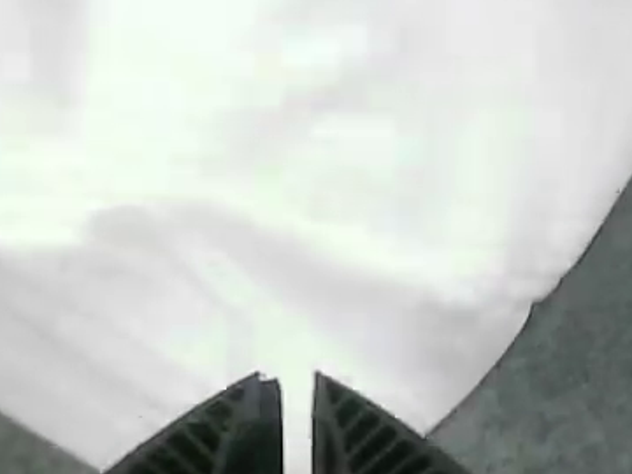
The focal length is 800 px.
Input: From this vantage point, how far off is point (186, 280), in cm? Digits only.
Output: 17.4
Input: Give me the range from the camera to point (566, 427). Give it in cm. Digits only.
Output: 18.0
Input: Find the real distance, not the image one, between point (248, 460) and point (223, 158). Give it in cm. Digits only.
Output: 7.1
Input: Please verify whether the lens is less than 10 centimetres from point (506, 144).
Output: No
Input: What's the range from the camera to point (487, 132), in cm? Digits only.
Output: 16.4
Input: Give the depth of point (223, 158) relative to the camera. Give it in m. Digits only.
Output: 0.167
